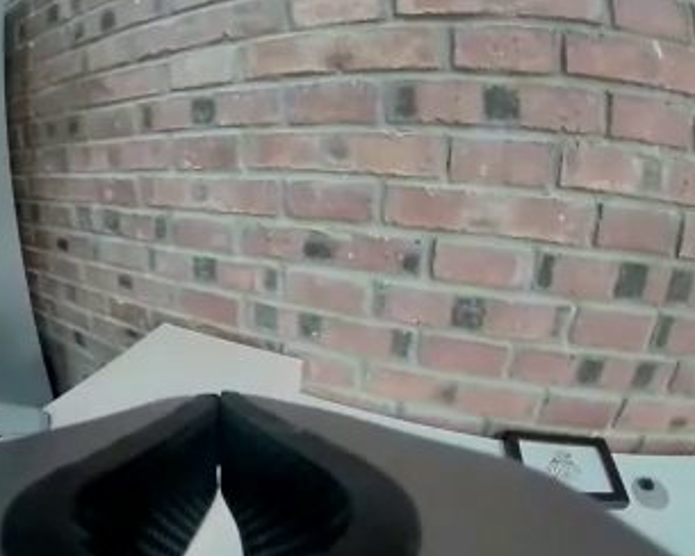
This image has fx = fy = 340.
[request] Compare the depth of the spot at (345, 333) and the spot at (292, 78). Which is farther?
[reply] the spot at (345, 333)
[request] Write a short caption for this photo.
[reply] Gripper facing a red brick wall
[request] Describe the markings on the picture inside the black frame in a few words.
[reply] Dark line drawing on white
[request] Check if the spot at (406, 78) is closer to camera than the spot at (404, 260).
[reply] yes
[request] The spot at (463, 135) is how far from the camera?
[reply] ~36.9 cm
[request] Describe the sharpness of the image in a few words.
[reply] Slightly soft and blurry
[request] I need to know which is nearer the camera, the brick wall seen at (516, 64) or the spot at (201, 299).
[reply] the brick wall seen at (516, 64)
